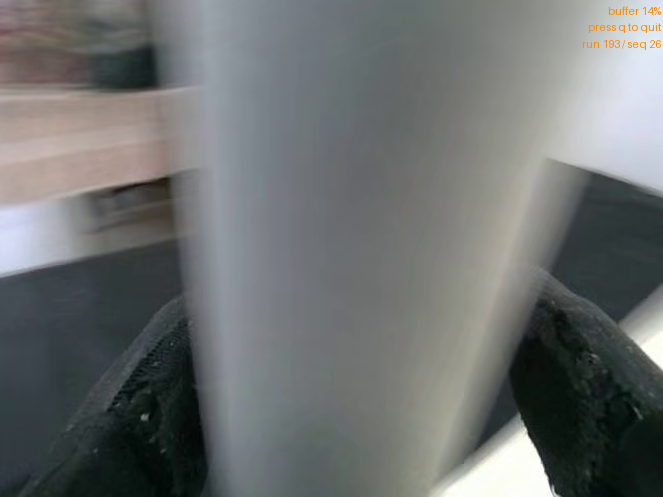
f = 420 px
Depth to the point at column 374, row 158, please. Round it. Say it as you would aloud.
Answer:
Four centimetres
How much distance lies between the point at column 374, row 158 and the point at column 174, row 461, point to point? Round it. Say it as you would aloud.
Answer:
Six centimetres
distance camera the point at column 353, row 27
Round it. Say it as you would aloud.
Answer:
Four centimetres
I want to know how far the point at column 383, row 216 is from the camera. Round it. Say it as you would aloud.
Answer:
Five centimetres
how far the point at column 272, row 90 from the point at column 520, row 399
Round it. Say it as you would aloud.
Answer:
Seven centimetres
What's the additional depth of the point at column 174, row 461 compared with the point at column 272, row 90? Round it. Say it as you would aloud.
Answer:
Two centimetres
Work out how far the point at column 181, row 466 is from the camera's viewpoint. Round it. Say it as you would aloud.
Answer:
Seven centimetres
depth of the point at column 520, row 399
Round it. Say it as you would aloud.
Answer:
Eight centimetres
